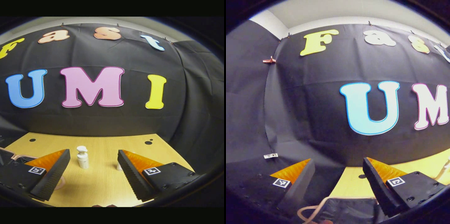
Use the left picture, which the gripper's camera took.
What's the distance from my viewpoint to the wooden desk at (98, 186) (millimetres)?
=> roughly 259 mm
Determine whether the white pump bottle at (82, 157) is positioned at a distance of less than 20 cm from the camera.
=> no
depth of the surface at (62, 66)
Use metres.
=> roughly 0.432 m
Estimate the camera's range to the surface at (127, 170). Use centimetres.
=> roughly 9.3 cm
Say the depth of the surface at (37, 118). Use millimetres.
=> roughly 514 mm
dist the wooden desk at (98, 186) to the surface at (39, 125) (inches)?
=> roughly 24.2 in
